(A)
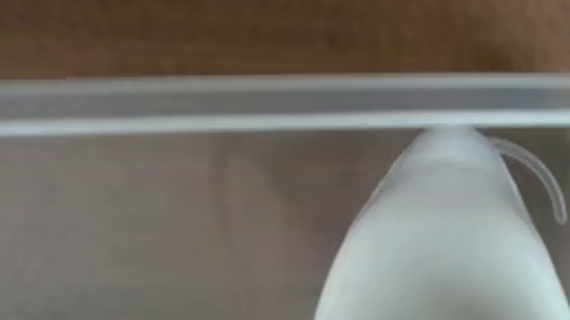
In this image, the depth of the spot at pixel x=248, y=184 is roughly 19.3 centimeters.
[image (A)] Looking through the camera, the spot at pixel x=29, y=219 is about 20.1 centimeters away.
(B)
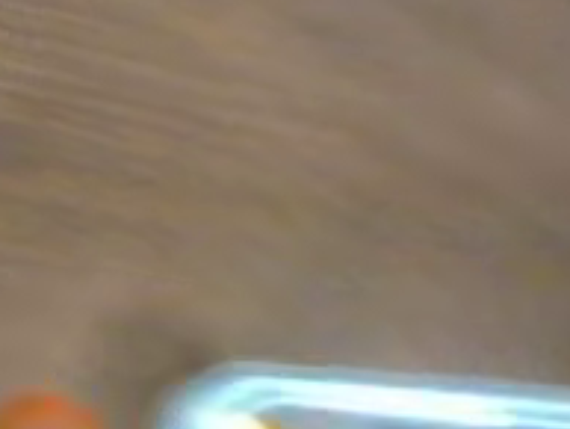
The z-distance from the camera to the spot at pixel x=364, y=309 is 38.9 centimeters.
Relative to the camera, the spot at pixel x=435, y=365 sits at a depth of 39.6 centimeters.
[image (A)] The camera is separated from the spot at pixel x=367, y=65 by 18.4 centimeters.
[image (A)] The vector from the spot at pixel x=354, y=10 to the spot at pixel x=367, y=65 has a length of 1.4 centimeters.
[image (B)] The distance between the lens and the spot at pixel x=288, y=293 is 38.0 centimeters.
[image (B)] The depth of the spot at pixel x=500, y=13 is 42.3 centimeters.
